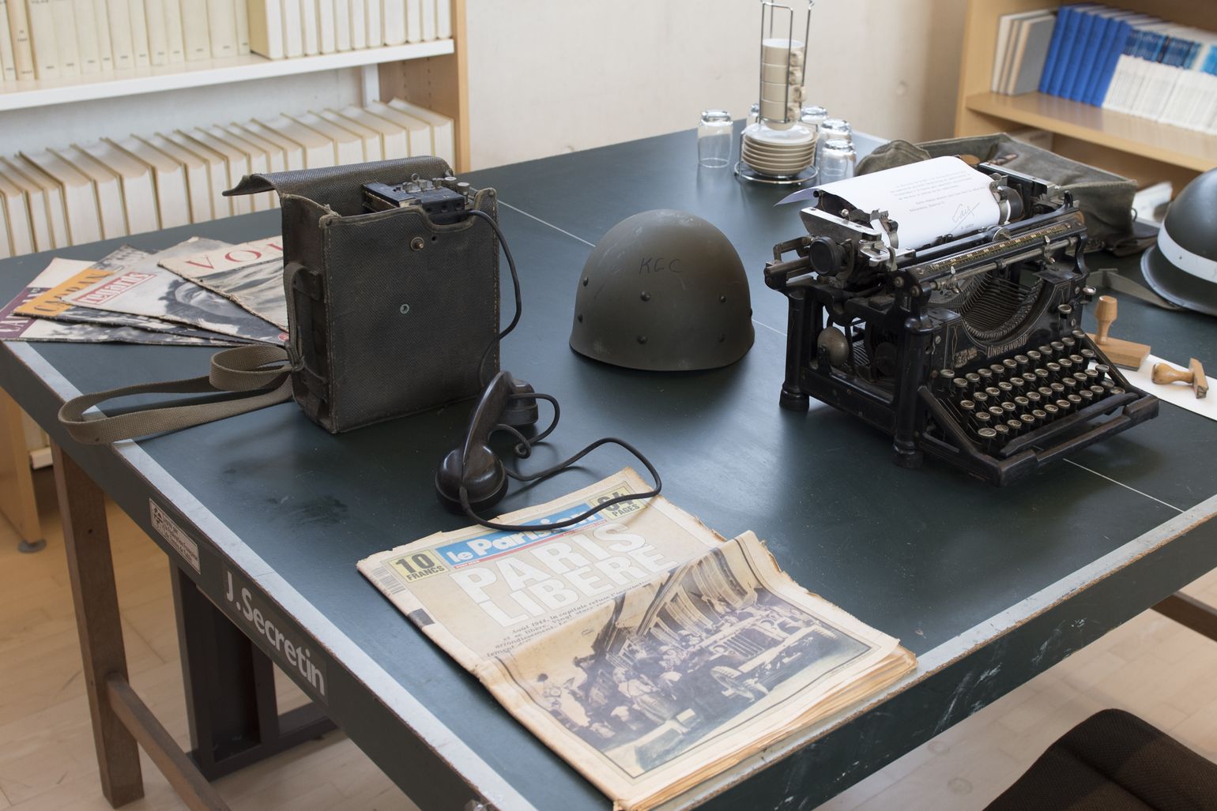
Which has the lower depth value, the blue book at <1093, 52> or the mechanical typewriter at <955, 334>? mechanical typewriter
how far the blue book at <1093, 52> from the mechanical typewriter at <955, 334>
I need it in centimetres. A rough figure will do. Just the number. 249
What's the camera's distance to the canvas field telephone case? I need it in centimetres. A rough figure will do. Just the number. 218
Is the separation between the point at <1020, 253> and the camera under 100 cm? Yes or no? No
